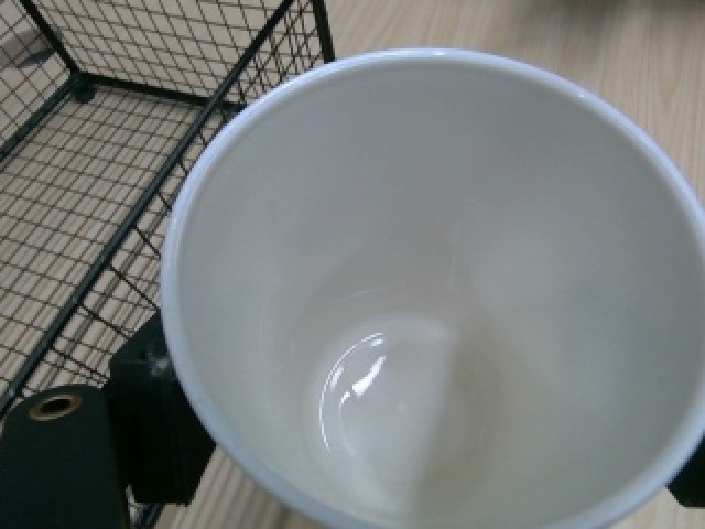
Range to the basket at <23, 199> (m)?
0.293
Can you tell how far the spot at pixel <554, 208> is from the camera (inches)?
3.0
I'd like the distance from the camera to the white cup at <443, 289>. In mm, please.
111
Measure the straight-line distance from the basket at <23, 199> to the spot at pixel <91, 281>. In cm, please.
20.8
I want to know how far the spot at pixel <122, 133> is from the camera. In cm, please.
31.3
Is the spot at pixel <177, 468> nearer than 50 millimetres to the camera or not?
No.
